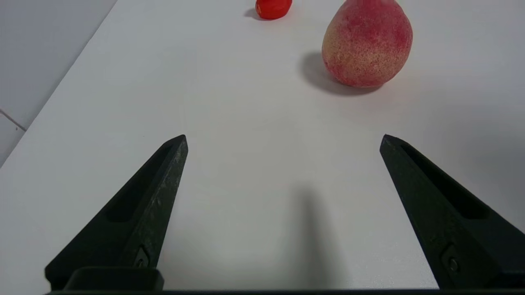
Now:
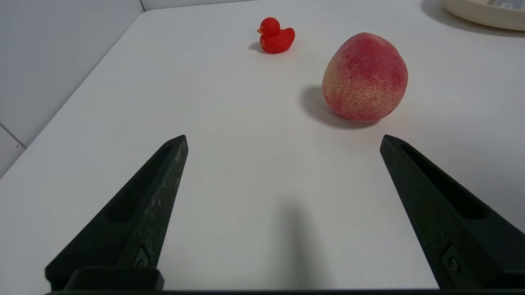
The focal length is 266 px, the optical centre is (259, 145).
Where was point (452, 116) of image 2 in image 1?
[458, 77]
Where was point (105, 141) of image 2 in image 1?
[104, 120]
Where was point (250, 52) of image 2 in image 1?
[247, 19]
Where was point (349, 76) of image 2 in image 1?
[350, 39]
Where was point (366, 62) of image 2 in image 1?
[367, 23]
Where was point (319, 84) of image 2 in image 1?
[319, 50]
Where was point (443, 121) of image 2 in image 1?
[449, 83]
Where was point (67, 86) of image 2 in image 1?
[60, 65]
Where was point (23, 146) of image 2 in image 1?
[23, 129]
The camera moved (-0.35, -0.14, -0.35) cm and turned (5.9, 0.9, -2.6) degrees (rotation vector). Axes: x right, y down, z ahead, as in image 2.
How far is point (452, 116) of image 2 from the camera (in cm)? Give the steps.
Match in image 1: (458, 77)
Lens distortion: small
Without the rotation = (458, 77) rotated by (-5.9, -0.9, 2.6) degrees = (450, 115)
Disparity in x = 450 − 452 = -2 px, too small to triangulate
Depth ≈ 26.0 cm
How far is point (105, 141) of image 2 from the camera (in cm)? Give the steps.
Match in image 1: (104, 120)
Lens distortion: small
Without the rotation = (104, 120) rotated by (-5.9, -0.9, 2.6) degrees = (100, 140)
Disparity in x = 100 − 105 = -5 px, too small to triangulate
Depth ≈ 27.4 cm
